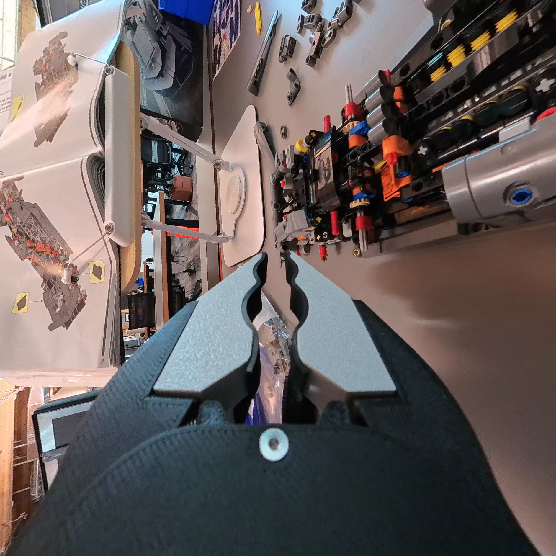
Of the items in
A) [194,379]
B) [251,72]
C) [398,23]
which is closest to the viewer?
[194,379]

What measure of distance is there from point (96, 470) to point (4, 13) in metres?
8.18

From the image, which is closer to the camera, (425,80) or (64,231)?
(425,80)

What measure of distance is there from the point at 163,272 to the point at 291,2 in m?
1.59

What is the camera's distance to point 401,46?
161 millimetres

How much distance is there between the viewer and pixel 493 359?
12.1 cm

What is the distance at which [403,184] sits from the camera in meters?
0.13

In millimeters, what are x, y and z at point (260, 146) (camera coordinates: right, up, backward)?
(-24, 175, -316)

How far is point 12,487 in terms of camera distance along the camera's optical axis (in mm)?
4410

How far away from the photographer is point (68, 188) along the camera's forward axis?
0.851ft

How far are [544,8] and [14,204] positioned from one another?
17.48 inches

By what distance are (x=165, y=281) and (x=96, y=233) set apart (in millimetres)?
1466

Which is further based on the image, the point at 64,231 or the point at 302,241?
the point at 64,231

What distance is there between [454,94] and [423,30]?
0.208ft

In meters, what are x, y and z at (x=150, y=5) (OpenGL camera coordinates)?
(-0.283, 0.601, -0.526)

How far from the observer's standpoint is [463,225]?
0.402 ft

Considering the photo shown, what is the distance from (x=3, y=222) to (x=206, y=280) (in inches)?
13.81

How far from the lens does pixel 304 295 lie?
9.7cm

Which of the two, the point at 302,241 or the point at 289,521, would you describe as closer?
the point at 289,521

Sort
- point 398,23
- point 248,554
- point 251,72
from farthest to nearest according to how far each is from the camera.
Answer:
point 251,72 > point 398,23 > point 248,554

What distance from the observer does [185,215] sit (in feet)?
15.47

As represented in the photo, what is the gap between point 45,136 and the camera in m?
0.28

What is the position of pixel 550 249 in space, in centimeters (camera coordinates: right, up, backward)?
(11.8, 1.3, -10.5)
